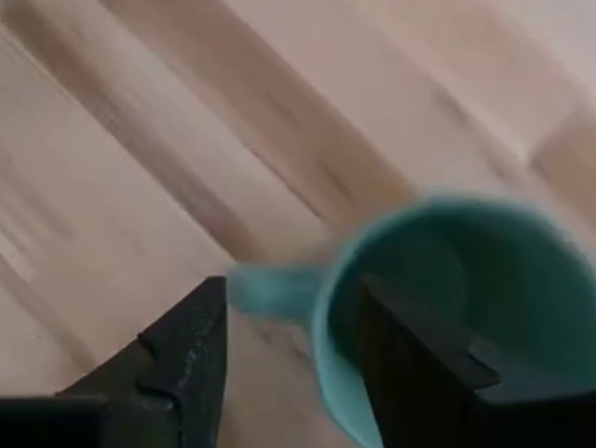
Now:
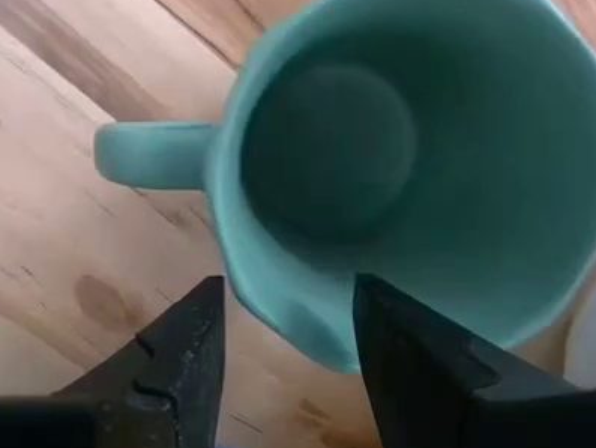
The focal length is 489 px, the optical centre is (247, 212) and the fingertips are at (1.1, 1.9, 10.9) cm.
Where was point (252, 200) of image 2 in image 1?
[338, 342]
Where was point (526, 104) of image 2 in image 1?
[543, 285]
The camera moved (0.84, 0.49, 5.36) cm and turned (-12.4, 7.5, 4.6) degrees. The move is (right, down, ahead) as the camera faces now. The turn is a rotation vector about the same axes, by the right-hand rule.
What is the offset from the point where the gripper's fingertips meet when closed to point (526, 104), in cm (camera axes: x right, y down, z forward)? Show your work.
Same point in image 1: (543, 285)
Lens distortion: small
Without the rotation = (543, 285) rotated by (12.4, -7.5, -4.6) degrees = (461, 157)
Disparity in x = 461 - 526 = -65 px
Pixels from centre = 461 - 247 = 214 px
Depth = (focal length * move right - pixels from centre * move ahead) / disparity = (489 * 0.84 - 214 * 5.36) / (-65) = (410.76 - 1147.04) / (-65) = -736.28 / (-65) = 11.3 cm
Right of the camera = (x - centre x) * depth / focal length = (526 - 247) * 11.3 / 489 = 6.4 cm
Down from the camera = (y - centre y) * depth / focal length = (104 - 212) * 11.3 / 489 = -2.5 cm
Offset = (right, down, depth) - fingertips = (6.4, -2.5, 11.3) - (1.1, 1.9, 10.9) = (5.3, -4.4, 0.4) cm
Is that point where the fingertips would close? no
